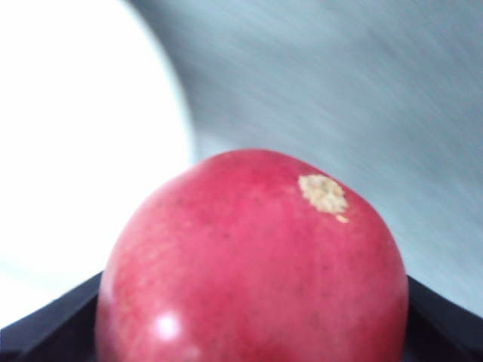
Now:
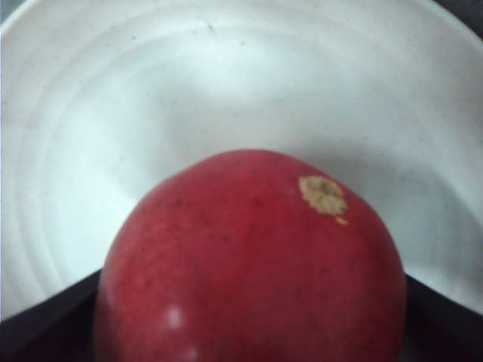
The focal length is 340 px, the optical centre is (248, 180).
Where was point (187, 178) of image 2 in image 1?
moved
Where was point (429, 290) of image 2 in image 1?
on the gripper
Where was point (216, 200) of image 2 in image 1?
moved
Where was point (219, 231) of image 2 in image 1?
moved
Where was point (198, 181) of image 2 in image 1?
moved
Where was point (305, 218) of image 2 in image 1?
moved
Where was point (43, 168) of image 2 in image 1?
out of view
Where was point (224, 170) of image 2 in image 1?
moved
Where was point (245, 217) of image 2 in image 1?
moved
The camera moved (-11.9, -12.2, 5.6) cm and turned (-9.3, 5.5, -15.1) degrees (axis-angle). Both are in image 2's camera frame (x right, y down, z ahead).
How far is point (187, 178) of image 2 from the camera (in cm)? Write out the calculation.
In image 1: it moved, so can't triangulate
Depth ≈ 8.1 cm
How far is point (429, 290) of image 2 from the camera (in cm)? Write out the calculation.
In image 1: it moves with the camera, so can't triangulate
Depth ≈ 9.3 cm
